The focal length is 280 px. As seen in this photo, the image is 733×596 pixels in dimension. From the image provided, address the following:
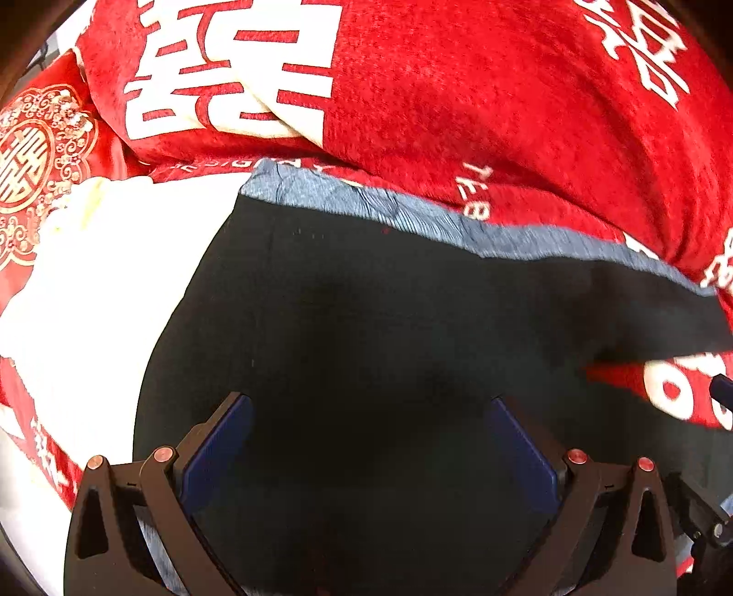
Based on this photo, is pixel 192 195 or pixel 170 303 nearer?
pixel 170 303

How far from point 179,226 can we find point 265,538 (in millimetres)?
260

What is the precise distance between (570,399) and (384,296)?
14.3cm

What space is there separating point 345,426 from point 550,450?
3.92 inches

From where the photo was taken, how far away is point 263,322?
0.536 ft

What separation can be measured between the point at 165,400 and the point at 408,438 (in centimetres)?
13.5

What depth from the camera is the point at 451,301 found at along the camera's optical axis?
0.622ft

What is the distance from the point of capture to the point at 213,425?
0.081 m

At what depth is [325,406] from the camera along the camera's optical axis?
0.141 meters

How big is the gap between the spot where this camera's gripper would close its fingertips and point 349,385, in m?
0.023

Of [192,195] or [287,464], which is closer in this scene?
[287,464]

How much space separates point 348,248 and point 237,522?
19.0 centimetres

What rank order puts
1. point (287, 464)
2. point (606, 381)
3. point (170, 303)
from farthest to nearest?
point (170, 303) → point (606, 381) → point (287, 464)

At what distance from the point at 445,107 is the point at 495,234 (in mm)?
137

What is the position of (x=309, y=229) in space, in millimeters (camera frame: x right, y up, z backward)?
(-46, 62, -206)

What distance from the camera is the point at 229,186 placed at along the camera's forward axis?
244mm

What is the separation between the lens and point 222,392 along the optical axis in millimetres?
132

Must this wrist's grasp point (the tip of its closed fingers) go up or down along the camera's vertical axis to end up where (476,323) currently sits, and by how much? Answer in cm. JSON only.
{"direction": "up", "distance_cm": 2.7}

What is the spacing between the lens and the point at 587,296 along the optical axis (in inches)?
7.59

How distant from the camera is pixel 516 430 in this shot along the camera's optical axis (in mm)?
81

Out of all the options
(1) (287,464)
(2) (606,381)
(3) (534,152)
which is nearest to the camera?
(1) (287,464)

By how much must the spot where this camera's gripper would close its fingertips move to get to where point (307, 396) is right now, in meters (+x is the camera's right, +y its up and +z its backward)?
(-0.033, -0.010, -0.013)

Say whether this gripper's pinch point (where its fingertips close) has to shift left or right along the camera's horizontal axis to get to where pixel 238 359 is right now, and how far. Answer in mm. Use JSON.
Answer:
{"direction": "left", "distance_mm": 74}

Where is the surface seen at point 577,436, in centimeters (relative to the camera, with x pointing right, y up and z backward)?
(12.9, -7.7, -12.6)

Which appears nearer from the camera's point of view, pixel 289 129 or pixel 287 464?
pixel 287 464

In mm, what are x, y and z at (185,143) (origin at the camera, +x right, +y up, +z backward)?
(-247, 225, -270)

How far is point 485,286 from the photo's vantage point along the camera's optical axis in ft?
0.668
